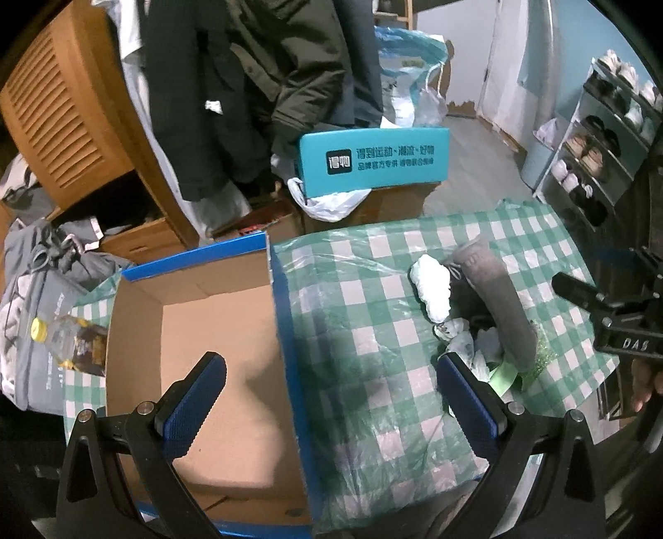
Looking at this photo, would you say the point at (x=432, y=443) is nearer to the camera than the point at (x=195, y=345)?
Yep.
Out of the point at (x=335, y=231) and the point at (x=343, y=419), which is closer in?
The point at (x=343, y=419).
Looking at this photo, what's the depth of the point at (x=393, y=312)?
34.0cm.
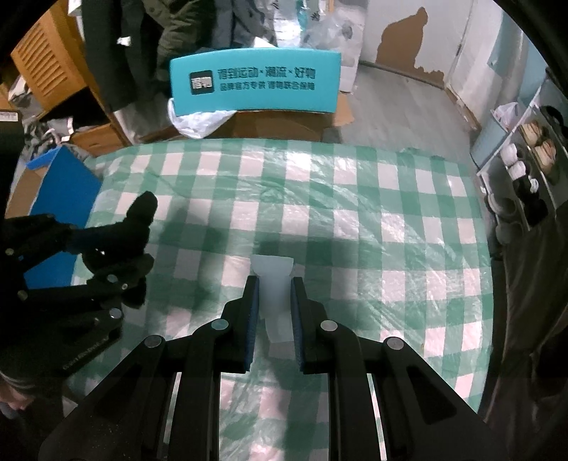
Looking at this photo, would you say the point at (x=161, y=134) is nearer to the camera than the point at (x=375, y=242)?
Nope.
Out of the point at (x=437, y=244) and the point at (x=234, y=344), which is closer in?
The point at (x=234, y=344).
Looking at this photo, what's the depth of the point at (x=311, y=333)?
7.4cm.
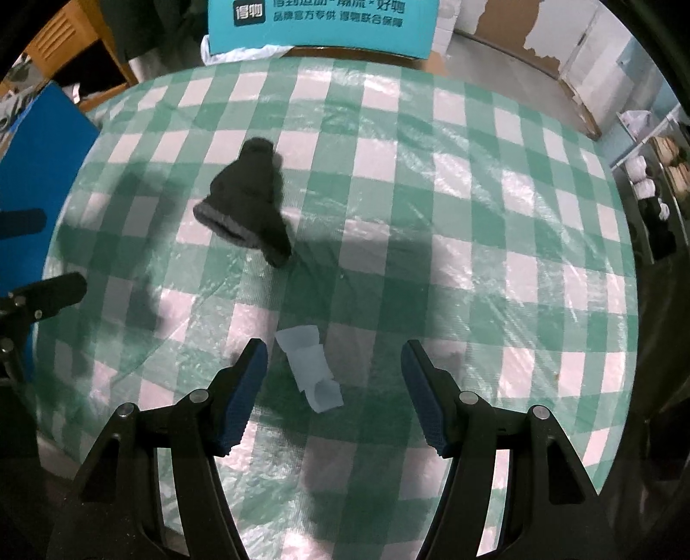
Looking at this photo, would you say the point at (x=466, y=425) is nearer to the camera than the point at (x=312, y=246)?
Yep.
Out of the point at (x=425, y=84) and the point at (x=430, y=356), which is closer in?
The point at (x=430, y=356).
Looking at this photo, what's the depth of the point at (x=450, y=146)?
17.7cm.
